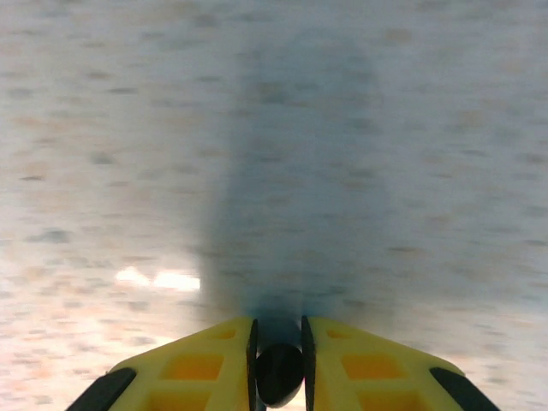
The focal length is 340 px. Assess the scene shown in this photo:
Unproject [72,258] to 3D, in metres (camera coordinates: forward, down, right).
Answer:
(0.091, 0.014, -0.056)

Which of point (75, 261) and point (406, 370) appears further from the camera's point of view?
point (75, 261)

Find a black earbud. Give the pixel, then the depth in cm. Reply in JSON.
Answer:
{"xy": [280, 372], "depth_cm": 8.6}

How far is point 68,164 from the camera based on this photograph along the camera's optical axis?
8.3cm

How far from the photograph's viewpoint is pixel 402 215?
3.20 inches

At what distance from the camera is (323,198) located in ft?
0.267

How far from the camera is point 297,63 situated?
7.3 cm

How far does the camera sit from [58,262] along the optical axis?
0.092m

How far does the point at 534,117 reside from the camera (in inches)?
2.86

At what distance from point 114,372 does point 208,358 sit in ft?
0.058

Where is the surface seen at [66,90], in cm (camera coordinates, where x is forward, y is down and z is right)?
(7.8, -2.8, -4.9)

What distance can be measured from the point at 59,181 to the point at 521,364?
133 mm

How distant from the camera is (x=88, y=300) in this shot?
0.312ft

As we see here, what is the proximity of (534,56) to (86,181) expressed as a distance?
0.106 m

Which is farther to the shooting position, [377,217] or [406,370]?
[377,217]

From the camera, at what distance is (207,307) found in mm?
93

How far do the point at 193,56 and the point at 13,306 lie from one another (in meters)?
0.089
